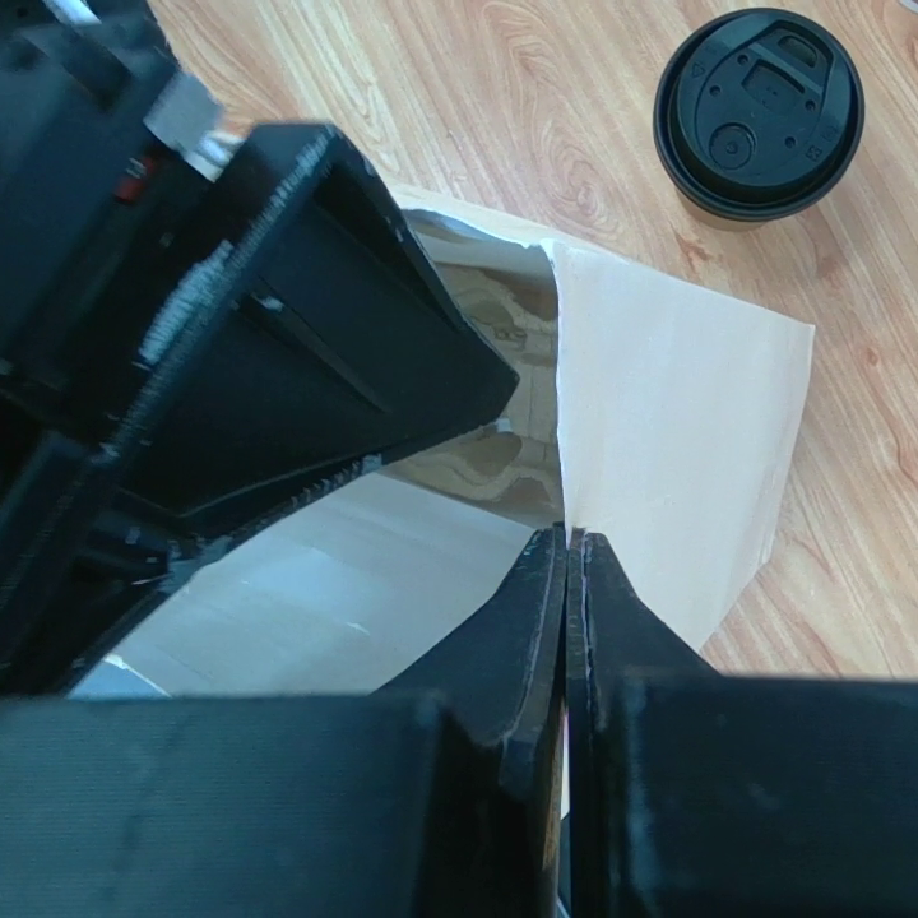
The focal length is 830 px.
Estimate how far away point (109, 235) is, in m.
0.111
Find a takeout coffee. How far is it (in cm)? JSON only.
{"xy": [760, 116], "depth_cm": 34.1}
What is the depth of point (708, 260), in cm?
44.6
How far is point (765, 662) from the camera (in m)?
0.452
